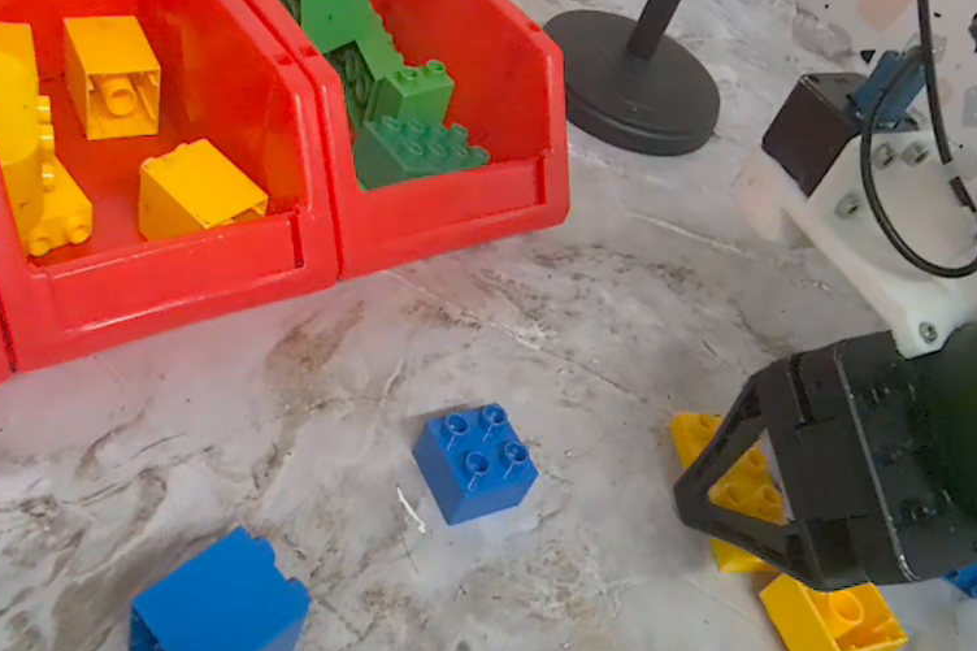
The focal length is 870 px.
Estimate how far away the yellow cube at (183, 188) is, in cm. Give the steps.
Real size ≈ 4.2 cm
Opposite edges: (138, 199), (245, 175)
Size in the image = sqrt((245 - 138)^2 + (199 - 175)^2) = 110 px
Depth = focal length * real size / size in the image = 870 * 4.2 / 110 = 33.2 cm
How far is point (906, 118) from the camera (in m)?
0.274
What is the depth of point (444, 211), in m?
0.354
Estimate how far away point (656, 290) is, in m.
0.415
